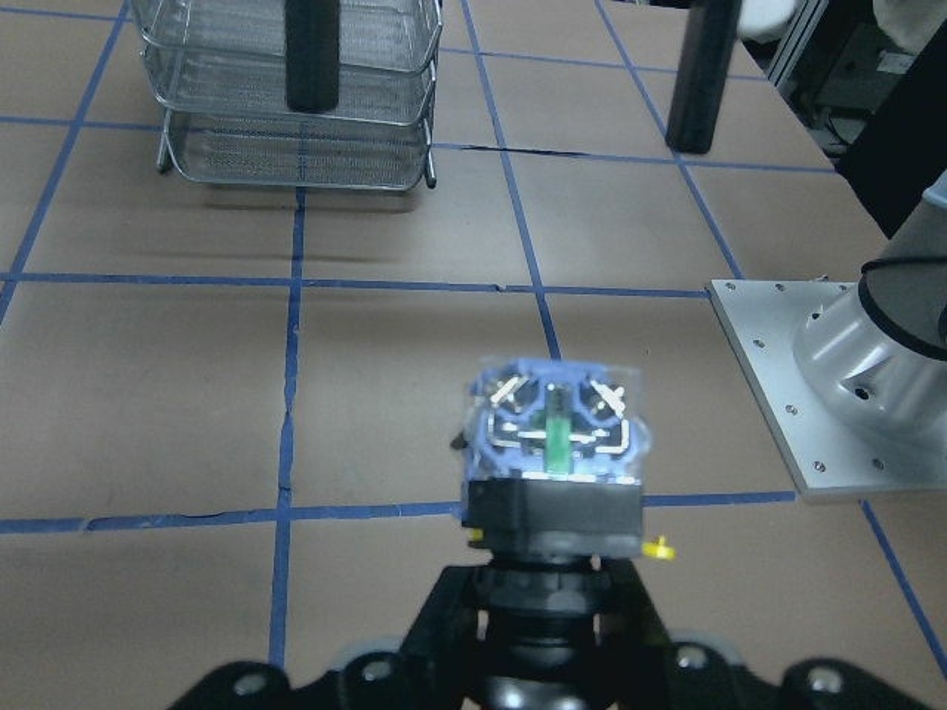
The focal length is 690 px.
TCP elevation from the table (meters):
0.33
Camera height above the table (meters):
0.49
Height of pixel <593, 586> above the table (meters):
0.36
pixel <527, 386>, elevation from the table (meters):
0.37
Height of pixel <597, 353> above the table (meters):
0.00
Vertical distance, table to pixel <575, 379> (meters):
0.38
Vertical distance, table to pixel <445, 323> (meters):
0.00
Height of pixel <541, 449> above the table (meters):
0.37
